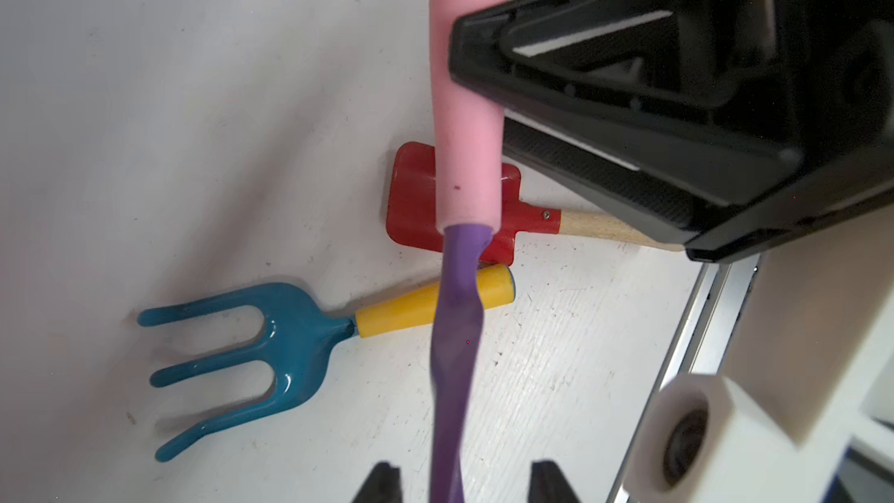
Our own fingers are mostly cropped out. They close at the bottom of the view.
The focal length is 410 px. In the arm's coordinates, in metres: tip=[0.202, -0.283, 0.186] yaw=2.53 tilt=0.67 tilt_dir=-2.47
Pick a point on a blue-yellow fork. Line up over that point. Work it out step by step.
Blue-yellow fork: at (245, 358)
Spot straight below the gripper: (409, 376)
Offset right in the picture ≈ -0.097 m
Offset up in the picture ≈ 0.014 m
Picture right, in the arm's axes = (cos(yaw), sin(yaw)) = (cos(2.53), sin(2.53)) = (-0.819, 0.574)
Picture up, in the arm's axes = (-sin(yaw), cos(yaw)) = (-0.574, -0.819)
Move = offset right * picture right + offset up * picture up = -0.097 * (-0.819, 0.574) + 0.014 * (-0.574, -0.819) = (0.071, -0.067) m
Goal = tip + move = (0.202, -0.283) + (0.071, -0.067) = (0.273, -0.350) m
Distance to move = sqrt(0.071^2 + (-0.067)^2) = 0.098 m
Already lined up (within 0.02 m)? 0.098 >= 0.02, so no
